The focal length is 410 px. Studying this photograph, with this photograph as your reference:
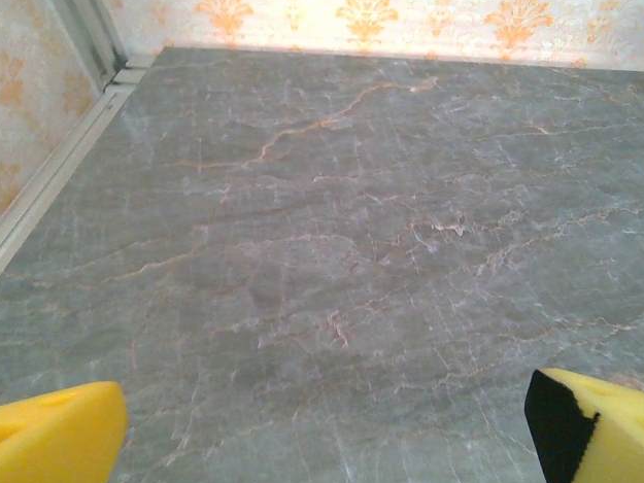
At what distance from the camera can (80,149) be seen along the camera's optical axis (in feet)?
1.13

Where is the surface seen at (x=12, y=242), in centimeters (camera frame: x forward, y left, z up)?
(28.4, 22.1, -0.1)

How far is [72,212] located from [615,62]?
50.3 centimetres

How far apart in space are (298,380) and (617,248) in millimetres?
222

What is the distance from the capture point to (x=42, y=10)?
14.98 inches

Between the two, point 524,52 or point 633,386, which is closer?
point 633,386

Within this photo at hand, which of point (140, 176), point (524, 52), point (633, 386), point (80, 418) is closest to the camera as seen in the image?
point (80, 418)

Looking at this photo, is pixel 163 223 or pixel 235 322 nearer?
pixel 235 322

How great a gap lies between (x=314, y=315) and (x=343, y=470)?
0.08m

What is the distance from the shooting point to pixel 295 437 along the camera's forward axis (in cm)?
20.1

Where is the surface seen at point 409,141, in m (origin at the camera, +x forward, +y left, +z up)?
(0.331, -0.071, 0.082)

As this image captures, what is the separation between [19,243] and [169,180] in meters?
0.11

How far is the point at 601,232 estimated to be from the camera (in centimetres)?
27.2

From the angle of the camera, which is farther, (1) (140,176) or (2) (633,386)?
(1) (140,176)

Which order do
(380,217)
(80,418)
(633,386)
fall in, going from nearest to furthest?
(80,418)
(633,386)
(380,217)

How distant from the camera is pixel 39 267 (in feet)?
0.87

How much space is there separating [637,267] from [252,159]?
0.28m

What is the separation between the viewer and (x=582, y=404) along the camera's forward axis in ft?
0.25

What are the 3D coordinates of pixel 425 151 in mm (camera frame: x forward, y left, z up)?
(323, -82, 71)

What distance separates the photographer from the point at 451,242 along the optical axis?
0.27 metres

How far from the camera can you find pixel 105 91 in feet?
1.38

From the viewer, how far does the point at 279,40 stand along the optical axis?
16.70 inches

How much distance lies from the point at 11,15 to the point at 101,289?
28.0 cm
